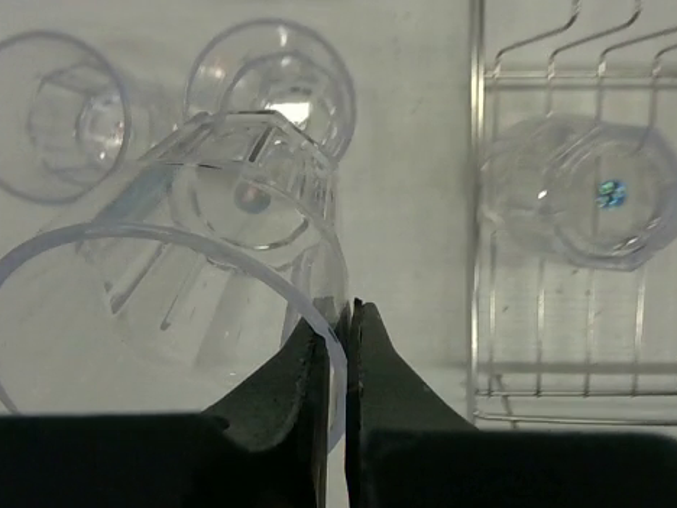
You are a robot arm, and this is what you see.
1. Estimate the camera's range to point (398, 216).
Its depth is about 35.9 cm.
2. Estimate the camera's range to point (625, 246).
Its depth is about 23.9 cm.
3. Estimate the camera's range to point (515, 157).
Its depth is about 25.1 cm.
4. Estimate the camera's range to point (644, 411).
Its depth is about 36.1 cm.
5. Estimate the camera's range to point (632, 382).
Its depth is about 35.9 cm.
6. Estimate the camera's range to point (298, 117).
Its depth is about 35.4 cm.
